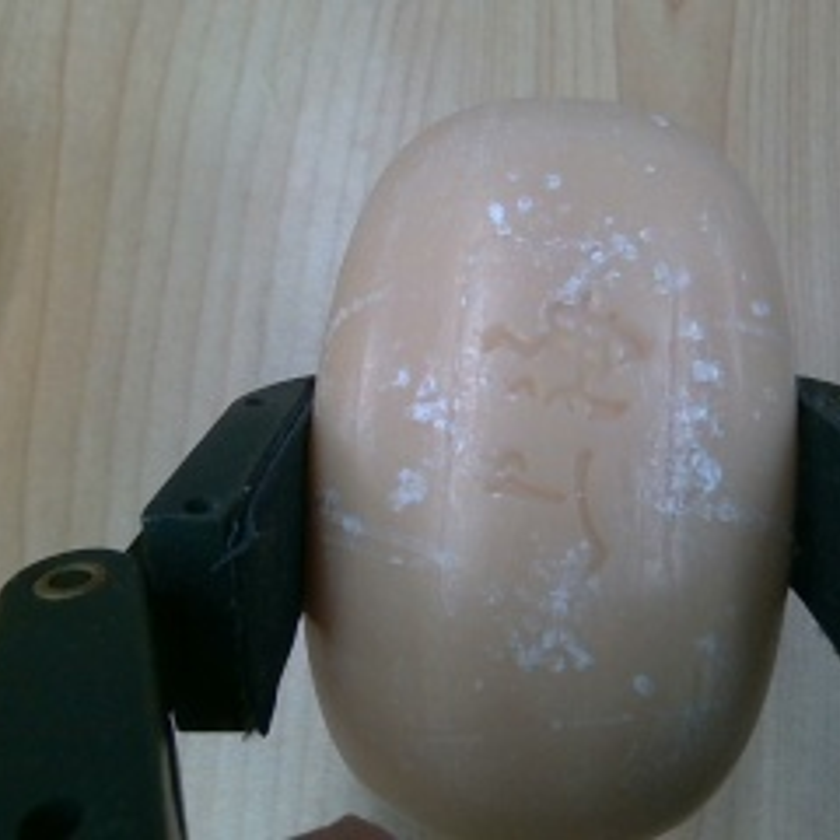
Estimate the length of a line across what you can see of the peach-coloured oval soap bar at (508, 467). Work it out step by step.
True size ~ 5.2 cm
Edge pixels: (312, 463), (791, 475)
Size in the image = sqrt((791 - 312)**2 + (475 - 463)**2) = 479 px
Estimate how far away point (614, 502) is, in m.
0.074
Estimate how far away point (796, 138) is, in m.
0.148
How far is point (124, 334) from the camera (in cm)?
14.4
